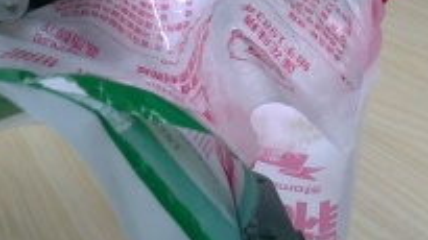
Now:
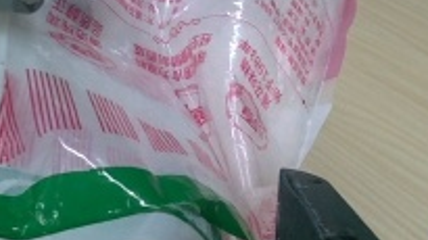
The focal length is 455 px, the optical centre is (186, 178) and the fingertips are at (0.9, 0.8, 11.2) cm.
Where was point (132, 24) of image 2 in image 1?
[137, 50]
